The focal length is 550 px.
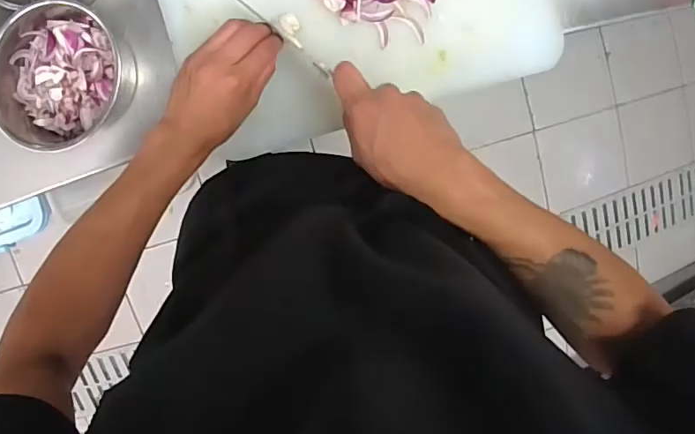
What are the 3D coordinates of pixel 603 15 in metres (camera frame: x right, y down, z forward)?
(0.316, -0.239, 0.580)

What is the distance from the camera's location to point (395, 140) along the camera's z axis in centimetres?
41.6

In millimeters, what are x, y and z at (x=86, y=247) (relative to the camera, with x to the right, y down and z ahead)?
(-196, 24, 378)

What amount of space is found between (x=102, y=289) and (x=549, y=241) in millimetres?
344

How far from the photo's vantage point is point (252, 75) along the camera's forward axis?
0.45 meters

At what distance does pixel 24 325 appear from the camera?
335 millimetres

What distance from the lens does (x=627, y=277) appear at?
0.37 m

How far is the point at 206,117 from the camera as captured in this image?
43.9 cm

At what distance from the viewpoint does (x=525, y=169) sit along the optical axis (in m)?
1.47

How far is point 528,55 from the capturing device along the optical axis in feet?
1.76

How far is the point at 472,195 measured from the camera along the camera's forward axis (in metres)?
0.40

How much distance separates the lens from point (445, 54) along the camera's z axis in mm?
525

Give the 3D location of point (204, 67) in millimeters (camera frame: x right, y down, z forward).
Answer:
(-117, -124, 428)
